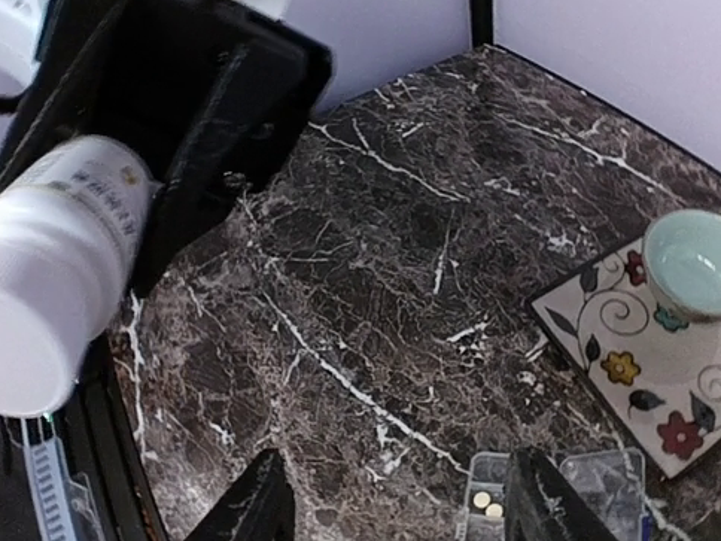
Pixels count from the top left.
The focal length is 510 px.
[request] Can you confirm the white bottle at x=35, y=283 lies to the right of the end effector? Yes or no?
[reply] No
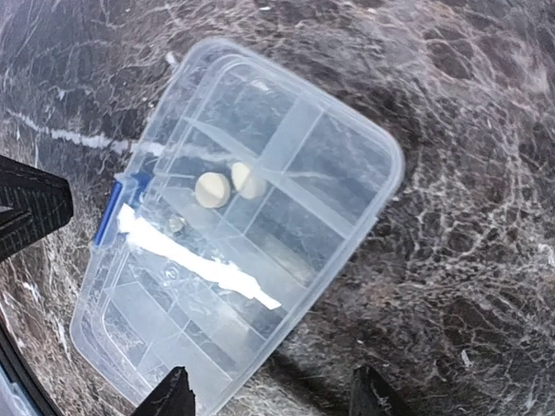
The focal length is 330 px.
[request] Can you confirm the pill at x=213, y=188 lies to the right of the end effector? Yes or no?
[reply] No
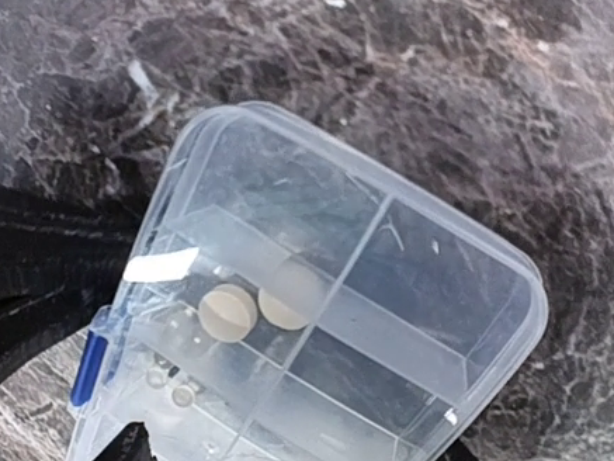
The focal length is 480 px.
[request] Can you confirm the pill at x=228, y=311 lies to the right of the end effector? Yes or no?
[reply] No
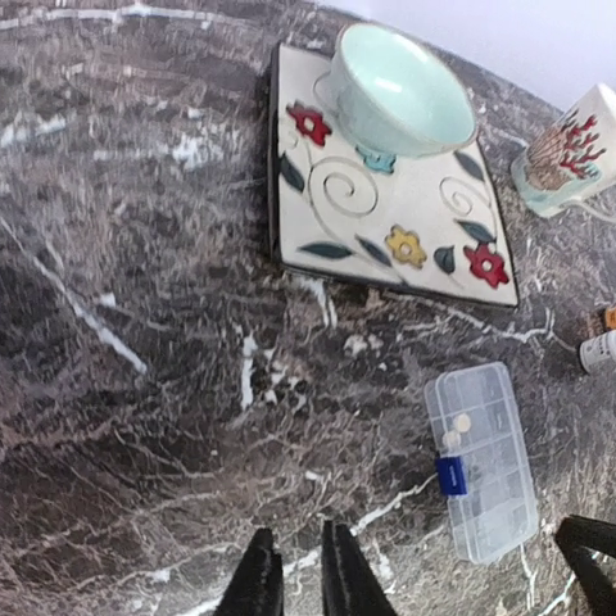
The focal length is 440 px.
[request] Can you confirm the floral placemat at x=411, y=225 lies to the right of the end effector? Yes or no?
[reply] Yes
